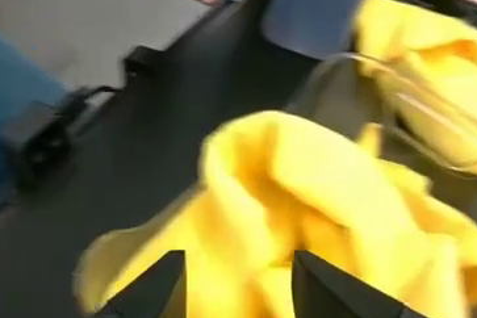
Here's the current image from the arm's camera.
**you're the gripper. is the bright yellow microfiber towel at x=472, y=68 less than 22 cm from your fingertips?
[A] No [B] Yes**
A

